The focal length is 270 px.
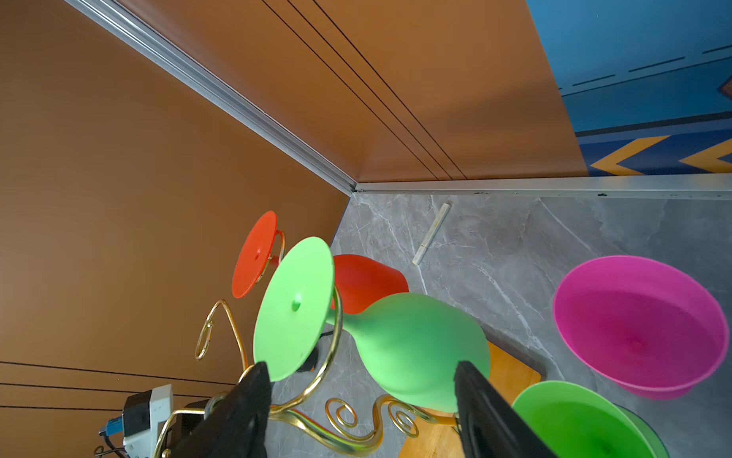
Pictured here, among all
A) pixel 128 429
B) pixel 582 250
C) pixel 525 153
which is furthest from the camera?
pixel 525 153

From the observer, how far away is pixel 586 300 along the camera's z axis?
23.4 centimetres

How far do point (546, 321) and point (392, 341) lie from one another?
284 mm

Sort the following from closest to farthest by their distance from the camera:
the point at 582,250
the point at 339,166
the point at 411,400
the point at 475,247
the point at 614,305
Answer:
the point at 411,400
the point at 614,305
the point at 582,250
the point at 475,247
the point at 339,166

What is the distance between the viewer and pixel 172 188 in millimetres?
602

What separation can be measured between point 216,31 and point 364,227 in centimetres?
48.5

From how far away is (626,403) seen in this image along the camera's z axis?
11.17 inches

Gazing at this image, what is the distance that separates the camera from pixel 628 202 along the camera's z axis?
1.130 ft

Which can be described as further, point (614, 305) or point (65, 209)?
point (65, 209)

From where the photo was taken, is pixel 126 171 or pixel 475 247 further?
pixel 126 171

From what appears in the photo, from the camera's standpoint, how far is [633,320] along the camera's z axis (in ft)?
0.810

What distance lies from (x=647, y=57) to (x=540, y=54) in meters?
0.085

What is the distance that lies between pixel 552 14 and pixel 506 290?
31.8cm

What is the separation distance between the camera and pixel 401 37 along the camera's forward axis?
0.322 m

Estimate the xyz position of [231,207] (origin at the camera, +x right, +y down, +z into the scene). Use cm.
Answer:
(-34.8, -5.3, 68.0)

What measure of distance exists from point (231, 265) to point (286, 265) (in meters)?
0.603

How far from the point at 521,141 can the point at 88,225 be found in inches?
31.88

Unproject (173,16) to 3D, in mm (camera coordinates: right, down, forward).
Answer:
(-347, -359, 464)

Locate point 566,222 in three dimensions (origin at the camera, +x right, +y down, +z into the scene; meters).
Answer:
(0.285, -0.009, 0.385)

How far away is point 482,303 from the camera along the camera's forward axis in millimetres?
424

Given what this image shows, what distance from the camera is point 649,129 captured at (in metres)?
0.304

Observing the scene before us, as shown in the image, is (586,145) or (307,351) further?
(586,145)

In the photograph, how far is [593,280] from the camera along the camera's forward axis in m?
0.226
